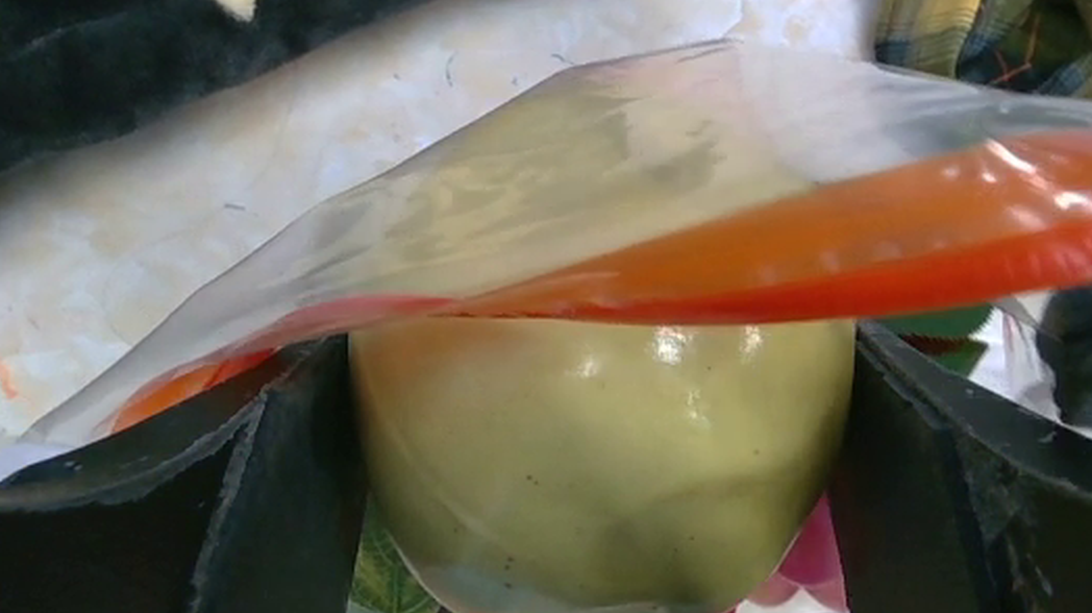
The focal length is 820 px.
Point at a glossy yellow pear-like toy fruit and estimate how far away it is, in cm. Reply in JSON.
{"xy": [588, 484], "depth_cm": 10.0}
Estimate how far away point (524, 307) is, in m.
0.100
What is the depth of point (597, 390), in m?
0.099
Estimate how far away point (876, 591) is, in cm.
10.9
